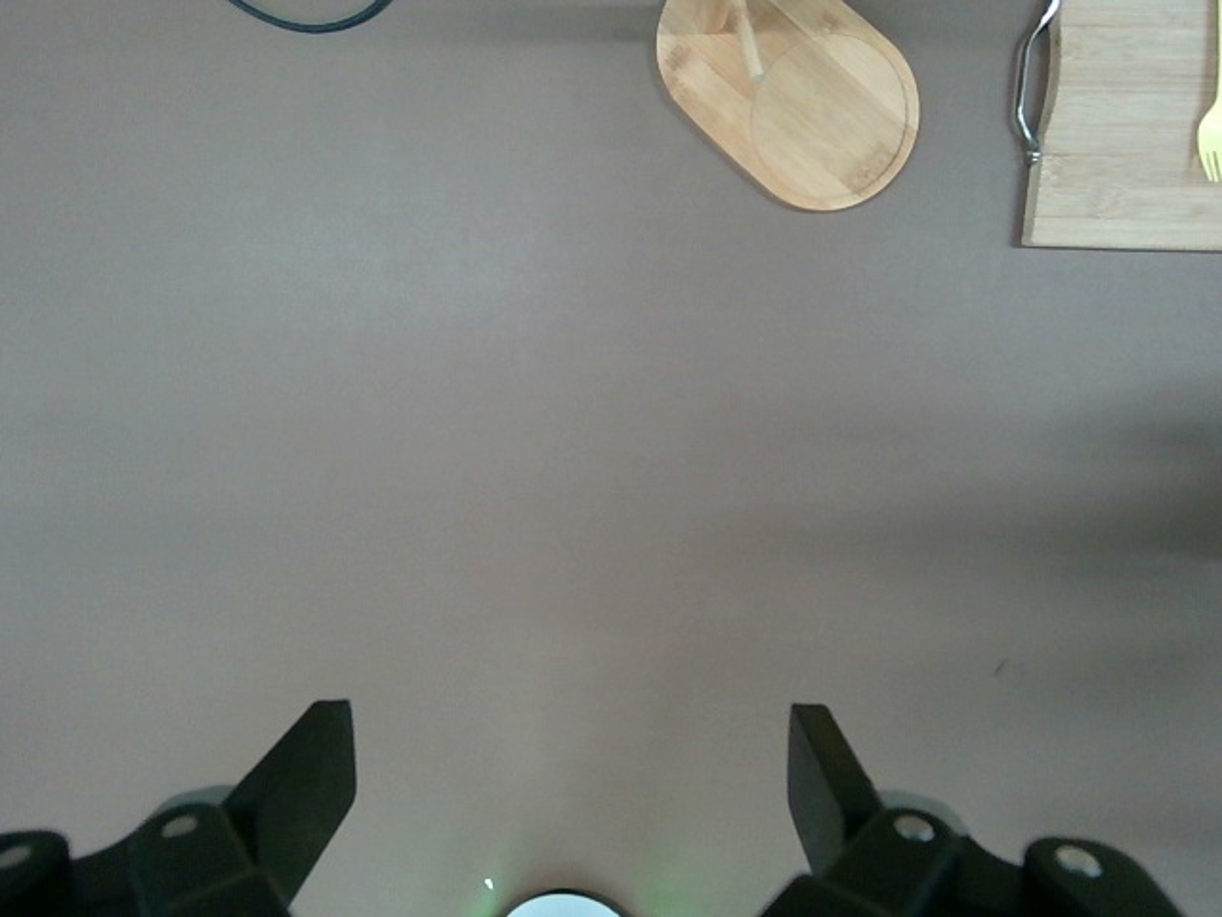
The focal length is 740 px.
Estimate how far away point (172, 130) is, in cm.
59.5
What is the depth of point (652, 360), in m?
0.612
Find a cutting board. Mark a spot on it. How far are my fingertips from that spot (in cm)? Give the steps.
Where the fingertips would meet: pixel (570, 746), depth ≈ 16.4 cm
Cutting board: pixel (821, 128), depth ≈ 56.5 cm
Ahead = object depth - fingertip depth = 56.5 - 16.4 = 40.1 cm
Right of the fingertips ≈ 16.8 cm
Down from the fingertips ≈ -32.2 cm
Total distance = sqrt(ahead^2 + right^2 + down^2) = sqrt(40.1^2 + 16.8^2 + (-32.2)^2) = 54.1 cm
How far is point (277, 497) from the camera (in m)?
0.647
